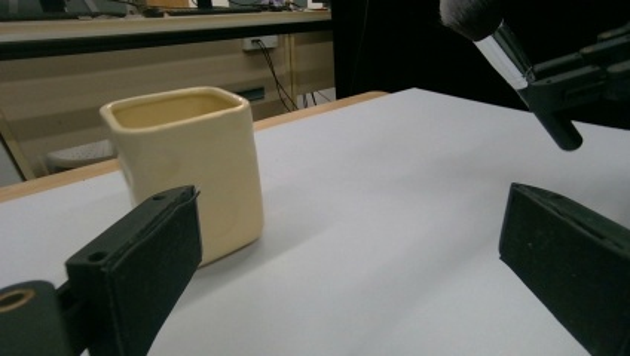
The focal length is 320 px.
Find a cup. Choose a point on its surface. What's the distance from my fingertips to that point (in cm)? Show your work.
Where the fingertips would meet: pixel (342, 199), depth ≈ 11.4 cm
Cup: pixel (180, 129), depth ≈ 18.2 cm
Ahead = object depth − fingertip depth = 18.2 − 11.4 = 6.8 cm
Right of the fingertips ≈ -8.6 cm
Down from the fingertips ≈ -3.5 cm
Straight-line distance = √(ahead² + right² + down²) = √(6.8² + (-8.6)² + (-3.5)²) = 11.5 cm
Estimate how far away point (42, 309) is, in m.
0.051
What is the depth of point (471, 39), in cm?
21.6
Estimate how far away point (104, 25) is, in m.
1.113
